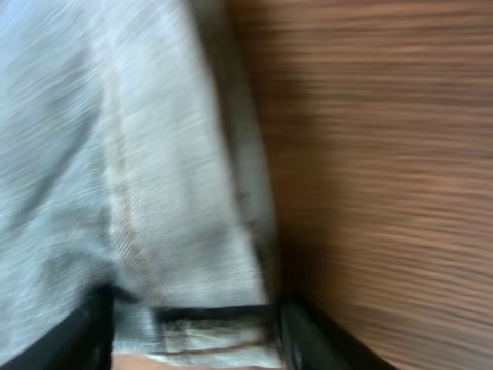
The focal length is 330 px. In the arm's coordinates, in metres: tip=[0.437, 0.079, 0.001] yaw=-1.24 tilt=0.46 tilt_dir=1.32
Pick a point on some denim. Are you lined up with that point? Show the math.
Denim: pixel (60, 190)
Where the gripper would land: (211, 296)
Error right in the image ≈ -0.061 m
Error up in the image ≈ 0.026 m
Image right, in the arm's axes = (cos(yaw), sin(yaw)) = (cos(-1.24), sin(-1.24)) = (0.325, -0.946)
Image up, in the arm's axes = (-sin(yaw), cos(yaw)) = (0.946, 0.325)
Move = error right × image right + error up × image up = -0.061 × (0.325, -0.946) + 0.026 × (0.946, 0.325) = (0.005, 0.066) m
Target = tip + move = (0.437, 0.079) + (0.005, 0.066) = (0.442, 0.145) m
Length of the move = √(0.005² + 0.066²) = 0.066 m
Lined up (within 0.02 m)? 0.066 ≥ 0.02, so no
